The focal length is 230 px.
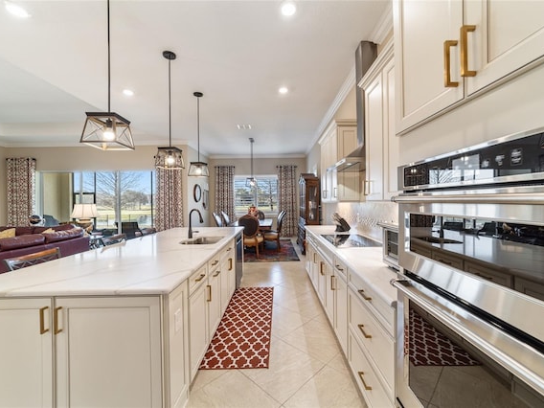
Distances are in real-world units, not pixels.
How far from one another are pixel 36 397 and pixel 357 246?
2446 mm

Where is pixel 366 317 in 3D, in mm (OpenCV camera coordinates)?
(588, 701, 1372)

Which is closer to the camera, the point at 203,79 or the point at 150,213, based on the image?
the point at 203,79

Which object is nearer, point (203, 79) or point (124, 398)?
point (124, 398)

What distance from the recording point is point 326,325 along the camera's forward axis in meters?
2.53

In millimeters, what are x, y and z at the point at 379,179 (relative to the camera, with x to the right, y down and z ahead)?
(857, -194, 1747)

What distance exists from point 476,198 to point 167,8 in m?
2.65

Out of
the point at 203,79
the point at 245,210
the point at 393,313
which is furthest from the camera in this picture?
the point at 245,210

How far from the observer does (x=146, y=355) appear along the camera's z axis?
1.31m

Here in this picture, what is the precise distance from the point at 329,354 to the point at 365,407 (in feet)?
1.76

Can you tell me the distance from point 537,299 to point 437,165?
426 millimetres

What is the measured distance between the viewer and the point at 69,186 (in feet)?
25.1

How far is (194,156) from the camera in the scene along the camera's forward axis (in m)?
7.13

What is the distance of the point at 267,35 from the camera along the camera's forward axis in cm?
232

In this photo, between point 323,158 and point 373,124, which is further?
point 323,158

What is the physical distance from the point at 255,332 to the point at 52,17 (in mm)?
3608

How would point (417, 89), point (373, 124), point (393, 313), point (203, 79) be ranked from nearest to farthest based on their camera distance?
point (417, 89) → point (393, 313) → point (373, 124) → point (203, 79)

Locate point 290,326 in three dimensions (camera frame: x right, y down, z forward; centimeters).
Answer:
(22, 138, 254)

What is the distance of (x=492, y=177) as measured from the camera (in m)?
0.53

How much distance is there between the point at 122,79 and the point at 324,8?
288cm

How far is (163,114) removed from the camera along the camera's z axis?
4.60 metres

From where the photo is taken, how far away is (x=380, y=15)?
2.02 meters

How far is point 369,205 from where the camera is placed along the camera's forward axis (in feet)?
9.63
